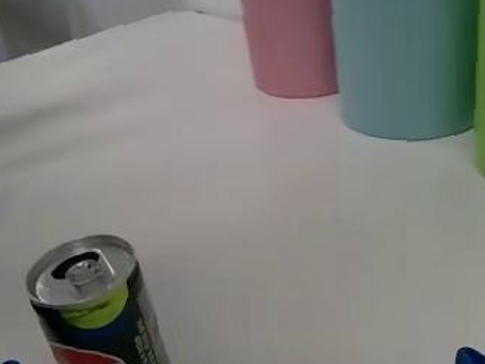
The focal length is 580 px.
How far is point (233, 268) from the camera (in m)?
0.417
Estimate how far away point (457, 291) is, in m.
0.363
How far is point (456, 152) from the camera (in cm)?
51.0
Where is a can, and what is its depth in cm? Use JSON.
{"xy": [108, 344], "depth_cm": 26.3}
